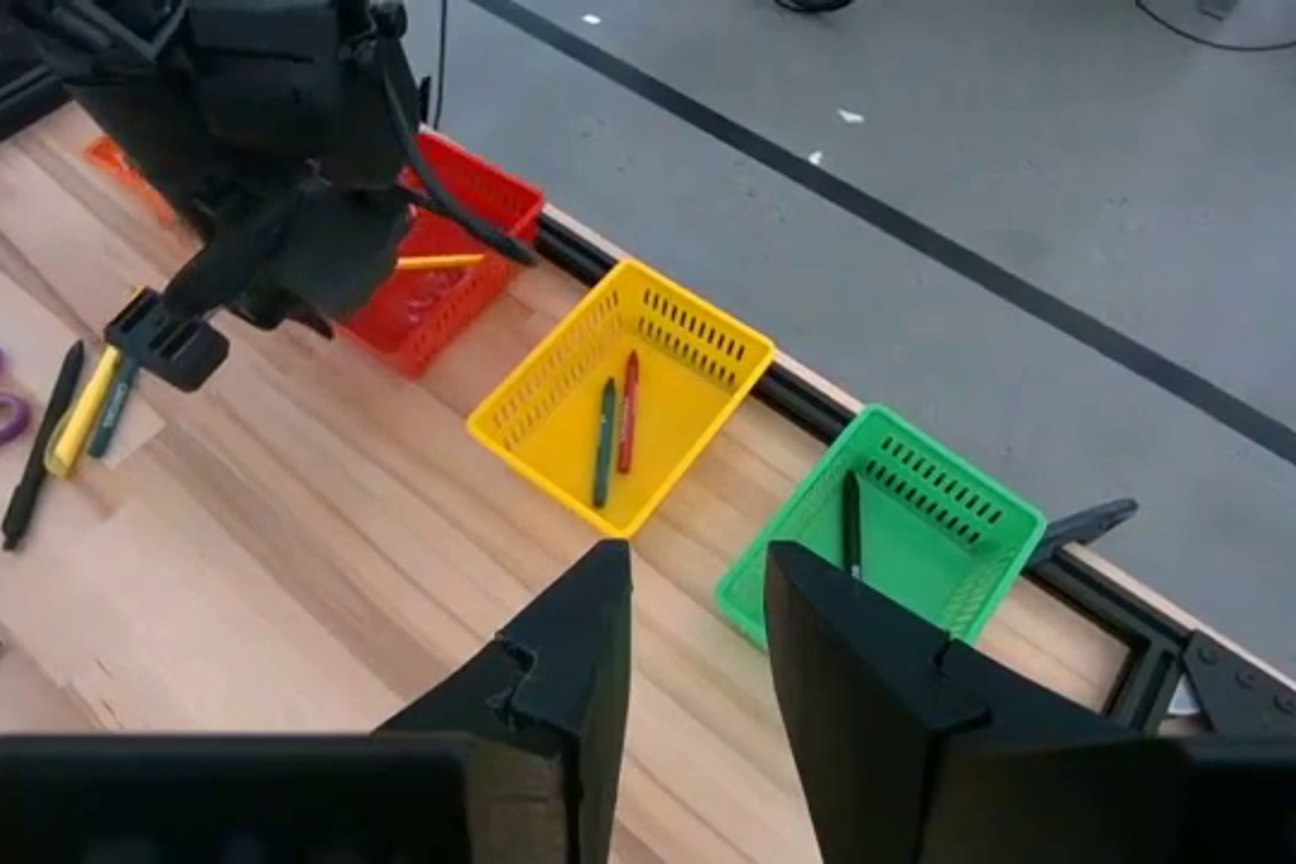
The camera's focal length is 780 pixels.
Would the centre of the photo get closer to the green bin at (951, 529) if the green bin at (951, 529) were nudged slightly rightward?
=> no
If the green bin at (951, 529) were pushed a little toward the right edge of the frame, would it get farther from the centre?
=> yes
